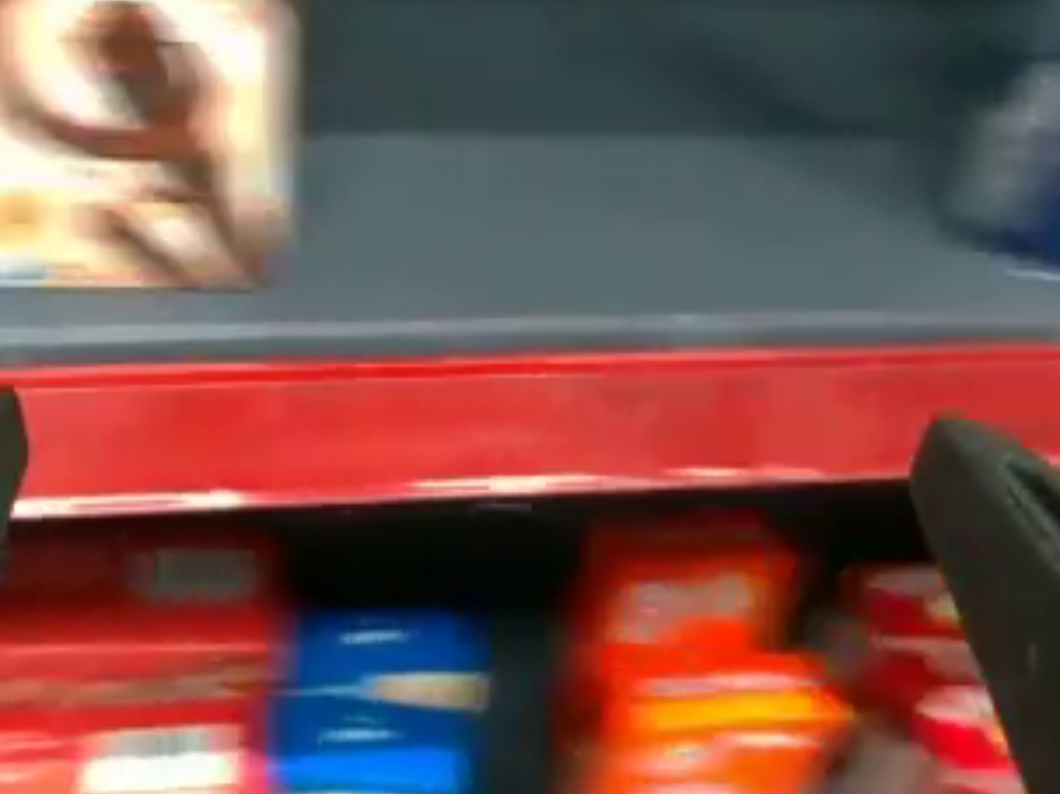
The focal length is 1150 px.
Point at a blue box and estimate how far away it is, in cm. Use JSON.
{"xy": [383, 704], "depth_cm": 58.5}
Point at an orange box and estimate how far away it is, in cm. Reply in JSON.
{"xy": [701, 764], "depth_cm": 57.5}
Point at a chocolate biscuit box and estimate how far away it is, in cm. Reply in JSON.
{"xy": [92, 5], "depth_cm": 27.3}
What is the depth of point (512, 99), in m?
0.444
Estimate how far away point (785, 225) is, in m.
0.389
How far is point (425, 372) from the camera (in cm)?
29.8
